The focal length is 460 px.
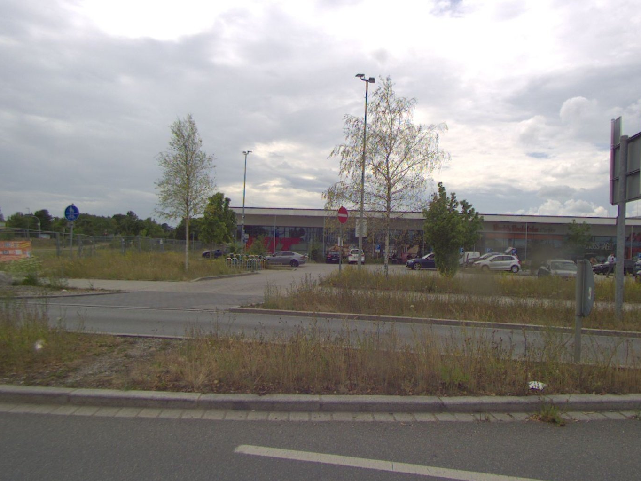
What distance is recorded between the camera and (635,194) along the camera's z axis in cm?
1009

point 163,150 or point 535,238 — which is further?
point 535,238

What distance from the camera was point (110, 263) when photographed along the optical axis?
2045 cm

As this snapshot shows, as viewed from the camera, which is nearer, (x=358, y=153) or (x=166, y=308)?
(x=166, y=308)

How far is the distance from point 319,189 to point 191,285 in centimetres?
667

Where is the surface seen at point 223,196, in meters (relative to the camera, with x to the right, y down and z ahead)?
(-8.38, -3.65, 40.26)

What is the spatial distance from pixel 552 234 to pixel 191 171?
55.6 meters

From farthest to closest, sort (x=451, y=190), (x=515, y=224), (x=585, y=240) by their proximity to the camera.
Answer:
(x=515, y=224) > (x=585, y=240) > (x=451, y=190)

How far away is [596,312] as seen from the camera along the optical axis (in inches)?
399

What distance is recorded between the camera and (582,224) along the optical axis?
55.6 metres

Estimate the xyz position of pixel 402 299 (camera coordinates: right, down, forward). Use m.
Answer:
(2.03, 1.41, 11.48)

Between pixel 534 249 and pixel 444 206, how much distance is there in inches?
2041

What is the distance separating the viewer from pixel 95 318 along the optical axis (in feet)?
27.6

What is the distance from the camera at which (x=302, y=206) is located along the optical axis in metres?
59.8

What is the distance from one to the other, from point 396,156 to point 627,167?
8346 mm

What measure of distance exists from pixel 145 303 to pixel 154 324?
3072mm

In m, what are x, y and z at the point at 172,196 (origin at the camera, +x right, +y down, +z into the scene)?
(-6.32, -1.79, 19.88)

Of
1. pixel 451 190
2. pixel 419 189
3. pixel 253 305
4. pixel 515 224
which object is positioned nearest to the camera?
pixel 253 305

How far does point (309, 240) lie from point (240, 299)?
152ft

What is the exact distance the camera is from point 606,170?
449 inches

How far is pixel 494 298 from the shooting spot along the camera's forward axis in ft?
38.4

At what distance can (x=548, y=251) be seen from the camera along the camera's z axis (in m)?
62.1

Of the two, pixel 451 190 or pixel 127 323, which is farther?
pixel 451 190
